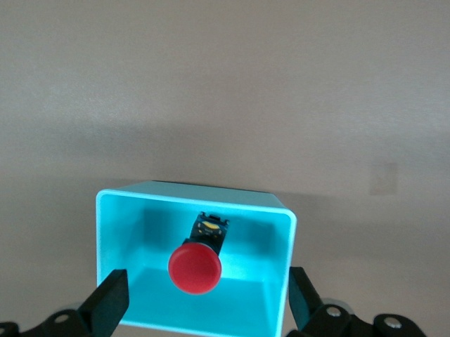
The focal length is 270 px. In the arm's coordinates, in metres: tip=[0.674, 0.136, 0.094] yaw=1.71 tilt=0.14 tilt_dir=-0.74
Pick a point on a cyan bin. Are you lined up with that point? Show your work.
Cyan bin: at (190, 197)
Going straight down, the gripper lands at: (216, 252)
Error right in the image ≈ -0.020 m
Error up in the image ≈ 0.037 m
Image right, in the arm's axes = (cos(yaw), sin(yaw)) = (cos(1.71), sin(1.71)) = (-0.139, 0.990)
Image up, in the arm's axes = (-sin(yaw), cos(yaw)) = (-0.990, -0.139)
Move = error right × image right + error up × image up = -0.020 × (-0.139, 0.990) + 0.037 × (-0.990, -0.139) = (-0.034, -0.025) m
Target = tip + move = (0.674, 0.136) + (-0.034, -0.025) = (0.640, 0.111) m
Length of the move = √((-0.034)² + (-0.025)²) = 0.042 m
Lined up (within 0.02 m)? 0.042 ≥ 0.02, so no
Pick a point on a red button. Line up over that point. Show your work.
Red button: at (195, 268)
Going straight down, the gripper lands at: (216, 252)
Error right in the image ≈ -0.014 m
Error up in the image ≈ -0.009 m
Image right, in the arm's axes = (cos(yaw), sin(yaw)) = (cos(1.71), sin(1.71)) = (-0.139, 0.990)
Image up, in the arm's axes = (-sin(yaw), cos(yaw)) = (-0.990, -0.139)
Move = error right × image right + error up × image up = -0.014 × (-0.139, 0.990) + (-0.009) × (-0.990, -0.139) = (0.011, -0.013) m
Target = tip + move = (0.674, 0.136) + (0.011, -0.013) = (0.685, 0.123) m
Length of the move = √(0.011² + (-0.013)²) = 0.017 m
Lined up already (within 0.02 m)? 0.017 < 0.02, so yes
